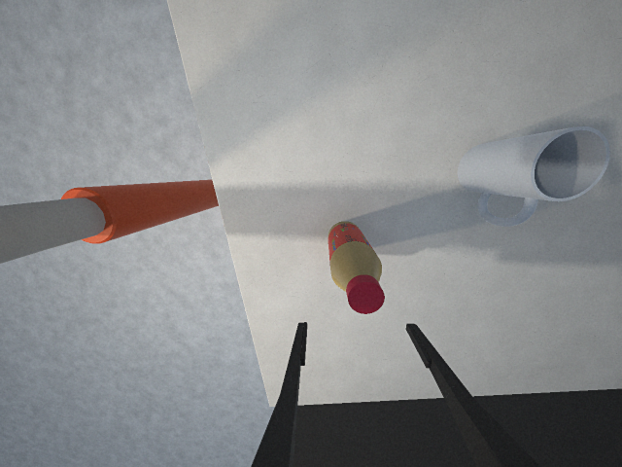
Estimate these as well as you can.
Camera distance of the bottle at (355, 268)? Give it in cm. Close to 19.6 cm.
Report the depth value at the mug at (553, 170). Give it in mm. It's about 236 mm away.
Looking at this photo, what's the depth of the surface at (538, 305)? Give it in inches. I'd say 14.0 in.
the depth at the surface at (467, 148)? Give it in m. It's 0.297 m away.
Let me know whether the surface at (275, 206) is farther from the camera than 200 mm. yes
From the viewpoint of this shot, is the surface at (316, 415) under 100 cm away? yes
